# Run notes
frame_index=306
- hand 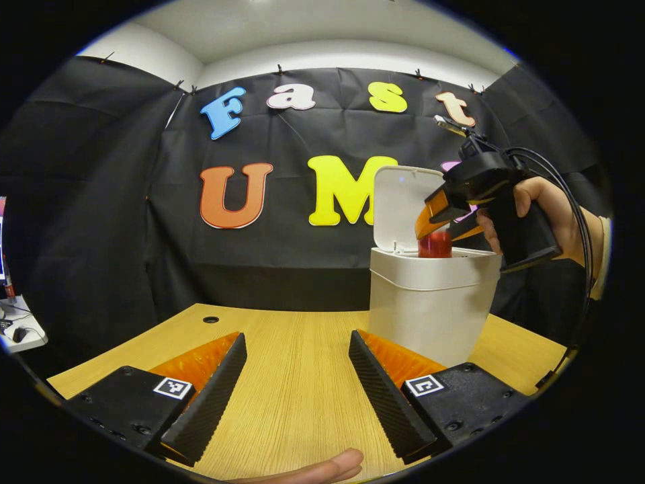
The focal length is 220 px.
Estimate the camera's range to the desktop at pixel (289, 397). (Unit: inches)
Around 10.3 inches
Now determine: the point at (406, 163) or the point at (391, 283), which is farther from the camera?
The point at (406, 163)
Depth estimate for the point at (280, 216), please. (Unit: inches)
Around 28.9 inches
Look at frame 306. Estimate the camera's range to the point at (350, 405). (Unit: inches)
Around 9.6 inches
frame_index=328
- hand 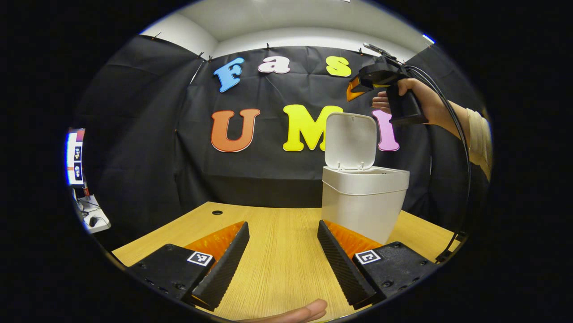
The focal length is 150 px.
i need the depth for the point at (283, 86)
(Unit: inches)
Around 29.1 inches
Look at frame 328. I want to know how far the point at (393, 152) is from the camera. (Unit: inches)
Around 27.9 inches
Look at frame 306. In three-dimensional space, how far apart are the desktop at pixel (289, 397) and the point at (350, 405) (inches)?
Around 3.9 inches
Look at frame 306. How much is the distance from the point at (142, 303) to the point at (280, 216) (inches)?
Around 27.8 inches
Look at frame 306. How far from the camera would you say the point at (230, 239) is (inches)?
Around 28.1 inches
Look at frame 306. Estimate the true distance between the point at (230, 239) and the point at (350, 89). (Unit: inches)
Around 37.3 inches
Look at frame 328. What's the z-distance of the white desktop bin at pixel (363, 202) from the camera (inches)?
Around 9.3 inches
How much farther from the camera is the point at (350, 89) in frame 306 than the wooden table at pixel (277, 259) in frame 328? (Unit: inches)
18.7 inches
